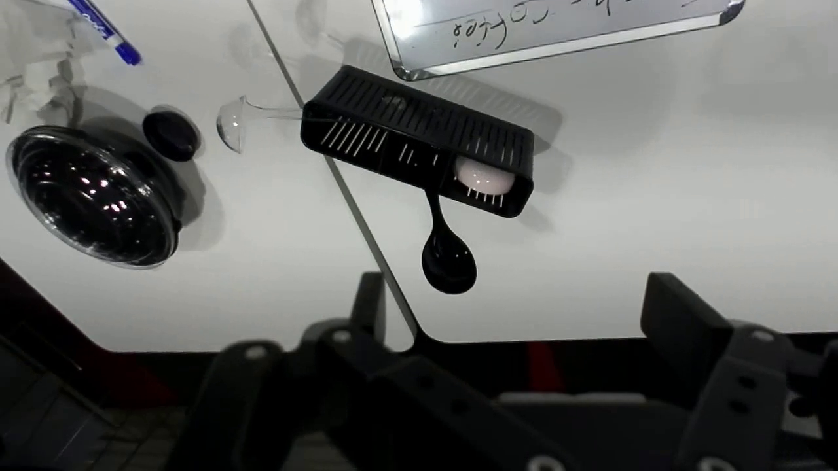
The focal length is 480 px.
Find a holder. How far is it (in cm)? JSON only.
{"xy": [419, 124], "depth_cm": 52.5}
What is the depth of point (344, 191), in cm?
71.2
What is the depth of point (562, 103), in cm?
55.8
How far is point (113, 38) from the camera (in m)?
0.615
